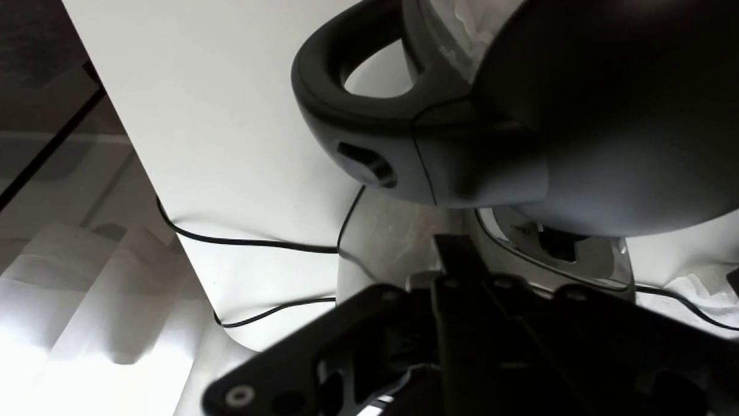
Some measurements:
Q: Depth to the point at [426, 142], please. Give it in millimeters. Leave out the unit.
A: 147
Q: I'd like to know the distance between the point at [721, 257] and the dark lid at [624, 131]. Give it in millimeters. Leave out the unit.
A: 461
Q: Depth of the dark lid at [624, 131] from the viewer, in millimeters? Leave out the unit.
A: 128
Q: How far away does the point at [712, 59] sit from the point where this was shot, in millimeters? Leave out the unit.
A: 110
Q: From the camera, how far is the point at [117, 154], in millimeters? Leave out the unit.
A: 1639
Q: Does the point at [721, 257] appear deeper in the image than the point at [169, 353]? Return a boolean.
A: false
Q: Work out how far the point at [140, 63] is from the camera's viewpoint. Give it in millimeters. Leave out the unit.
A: 374
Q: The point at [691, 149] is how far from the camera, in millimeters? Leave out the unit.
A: 129
